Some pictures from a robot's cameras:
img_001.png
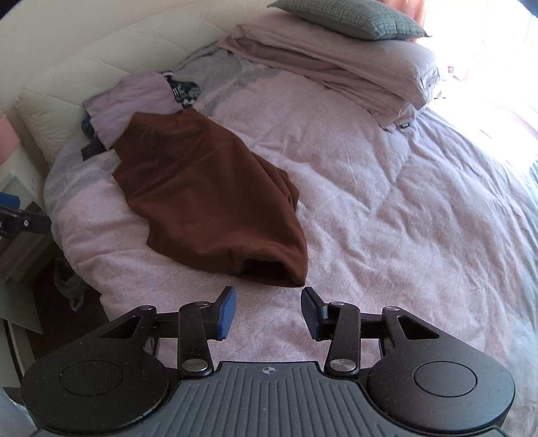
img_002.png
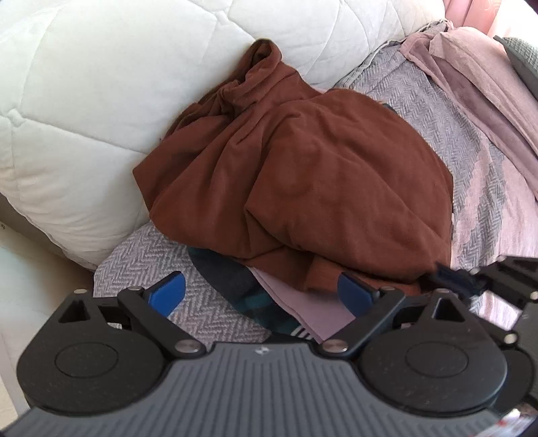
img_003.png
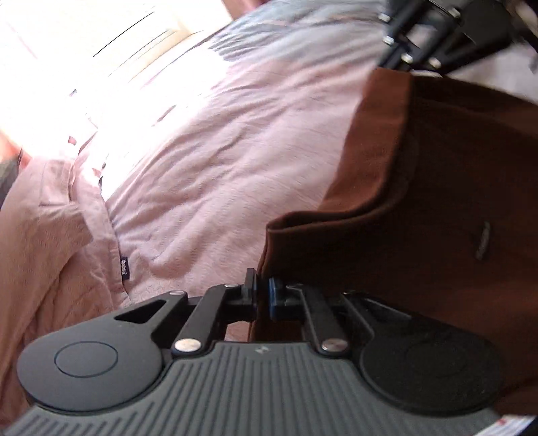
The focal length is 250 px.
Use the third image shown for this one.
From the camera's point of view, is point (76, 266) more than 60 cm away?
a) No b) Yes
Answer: a) No
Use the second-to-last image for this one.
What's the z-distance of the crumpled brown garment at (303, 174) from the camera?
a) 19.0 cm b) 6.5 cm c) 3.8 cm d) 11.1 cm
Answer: a) 19.0 cm
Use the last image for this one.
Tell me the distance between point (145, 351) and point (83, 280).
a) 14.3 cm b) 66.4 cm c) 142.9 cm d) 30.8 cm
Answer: d) 30.8 cm
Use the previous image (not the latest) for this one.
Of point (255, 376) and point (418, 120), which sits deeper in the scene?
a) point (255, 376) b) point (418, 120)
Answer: b) point (418, 120)
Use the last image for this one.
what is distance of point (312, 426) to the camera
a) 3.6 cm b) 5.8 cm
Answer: a) 3.6 cm
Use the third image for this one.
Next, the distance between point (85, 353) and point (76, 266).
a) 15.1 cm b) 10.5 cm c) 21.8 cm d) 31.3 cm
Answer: d) 31.3 cm
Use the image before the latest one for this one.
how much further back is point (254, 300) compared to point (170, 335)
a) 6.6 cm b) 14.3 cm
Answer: b) 14.3 cm
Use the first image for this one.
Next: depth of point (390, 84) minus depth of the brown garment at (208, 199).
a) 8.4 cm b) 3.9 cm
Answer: a) 8.4 cm
